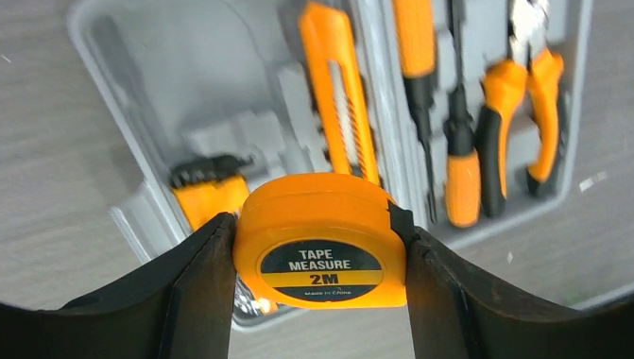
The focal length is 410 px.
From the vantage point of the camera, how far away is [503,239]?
324 mm

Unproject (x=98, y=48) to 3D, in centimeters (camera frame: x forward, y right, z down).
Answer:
(17.7, -9.3, -5.6)

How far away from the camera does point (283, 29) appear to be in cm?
20.3

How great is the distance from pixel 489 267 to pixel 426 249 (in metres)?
0.259

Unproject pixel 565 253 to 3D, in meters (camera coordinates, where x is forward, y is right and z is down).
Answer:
(0.357, 0.225, 0.067)

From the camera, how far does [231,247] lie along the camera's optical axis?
128 millimetres

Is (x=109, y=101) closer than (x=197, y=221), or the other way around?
(x=109, y=101)

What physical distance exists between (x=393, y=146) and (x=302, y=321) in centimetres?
15.6

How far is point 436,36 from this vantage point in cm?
20.8

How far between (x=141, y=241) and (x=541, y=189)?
25.4 centimetres

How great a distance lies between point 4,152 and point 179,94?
0.085 metres

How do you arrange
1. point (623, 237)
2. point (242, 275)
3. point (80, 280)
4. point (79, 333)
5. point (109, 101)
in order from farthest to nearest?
point (623, 237), point (80, 280), point (109, 101), point (242, 275), point (79, 333)

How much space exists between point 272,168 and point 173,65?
0.228 feet

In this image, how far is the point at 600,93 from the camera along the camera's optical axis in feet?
0.915

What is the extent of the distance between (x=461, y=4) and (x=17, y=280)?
10.98 inches

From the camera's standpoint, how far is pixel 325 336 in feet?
1.051

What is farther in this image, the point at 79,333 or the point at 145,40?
the point at 145,40

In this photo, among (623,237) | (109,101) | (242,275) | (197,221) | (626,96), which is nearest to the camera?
(242,275)

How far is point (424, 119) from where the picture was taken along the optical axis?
226 mm

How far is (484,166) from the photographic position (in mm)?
252

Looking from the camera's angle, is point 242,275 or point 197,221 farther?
point 197,221

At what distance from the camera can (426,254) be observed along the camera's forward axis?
108 mm

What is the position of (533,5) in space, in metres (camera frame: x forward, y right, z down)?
(0.210, 0.114, -0.092)
